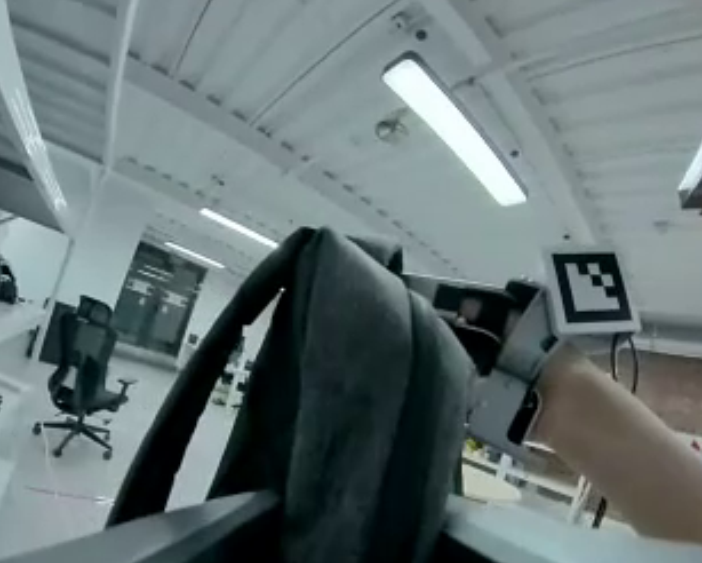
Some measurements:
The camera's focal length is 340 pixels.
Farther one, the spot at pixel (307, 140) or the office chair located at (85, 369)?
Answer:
The spot at pixel (307, 140).
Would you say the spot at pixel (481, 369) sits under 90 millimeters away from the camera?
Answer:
Nope.
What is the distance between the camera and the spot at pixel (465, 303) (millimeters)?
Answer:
About 223 millimeters.
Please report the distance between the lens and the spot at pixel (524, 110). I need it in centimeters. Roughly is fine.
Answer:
About 177 centimeters.
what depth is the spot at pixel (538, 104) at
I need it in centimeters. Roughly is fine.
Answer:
About 184 centimeters.
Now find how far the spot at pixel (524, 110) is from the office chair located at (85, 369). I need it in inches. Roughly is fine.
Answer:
About 128 inches.
